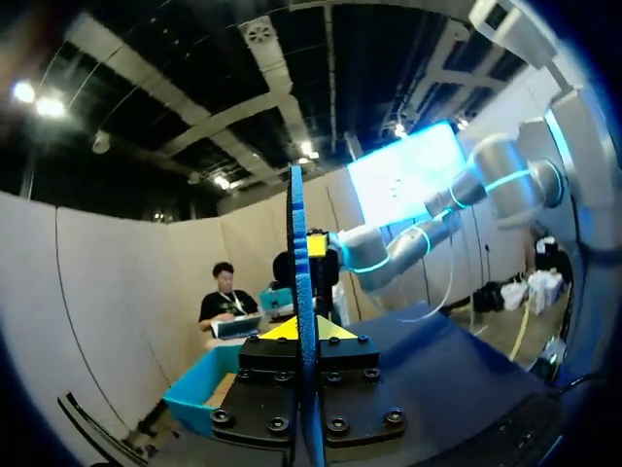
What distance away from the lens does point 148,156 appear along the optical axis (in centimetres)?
327.8

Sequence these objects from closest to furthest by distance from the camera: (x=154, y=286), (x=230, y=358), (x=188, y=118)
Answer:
(x=230, y=358) → (x=154, y=286) → (x=188, y=118)

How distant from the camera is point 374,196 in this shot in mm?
1743

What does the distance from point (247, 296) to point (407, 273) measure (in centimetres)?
167.7

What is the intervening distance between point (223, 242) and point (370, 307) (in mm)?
2092

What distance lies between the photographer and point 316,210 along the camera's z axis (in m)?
2.267

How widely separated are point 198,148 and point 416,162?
4.441 meters

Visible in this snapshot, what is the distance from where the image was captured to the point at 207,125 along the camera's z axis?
334.1 cm

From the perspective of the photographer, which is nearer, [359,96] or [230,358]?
[230,358]

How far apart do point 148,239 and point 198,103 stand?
2667 millimetres

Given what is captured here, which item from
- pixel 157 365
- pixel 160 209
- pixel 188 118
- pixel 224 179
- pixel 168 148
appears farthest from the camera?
pixel 224 179

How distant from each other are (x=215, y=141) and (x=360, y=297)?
426.8cm

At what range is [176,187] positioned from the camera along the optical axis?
15.466 feet

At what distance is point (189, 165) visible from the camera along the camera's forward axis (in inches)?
170.08

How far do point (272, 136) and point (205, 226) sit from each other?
2.971 m

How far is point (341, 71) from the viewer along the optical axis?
2874 mm

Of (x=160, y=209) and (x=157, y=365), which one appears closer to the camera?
(x=157, y=365)

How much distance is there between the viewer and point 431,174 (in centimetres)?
134.7

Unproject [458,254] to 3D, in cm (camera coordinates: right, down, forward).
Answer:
(163.8, 17.6, 182.4)

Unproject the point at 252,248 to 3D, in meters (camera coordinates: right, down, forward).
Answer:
(-0.740, 0.132, 2.607)

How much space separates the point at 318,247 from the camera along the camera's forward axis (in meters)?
0.246

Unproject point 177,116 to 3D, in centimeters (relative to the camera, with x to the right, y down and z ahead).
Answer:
(-247.5, -229.4, 276.5)

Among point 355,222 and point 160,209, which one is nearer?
point 355,222
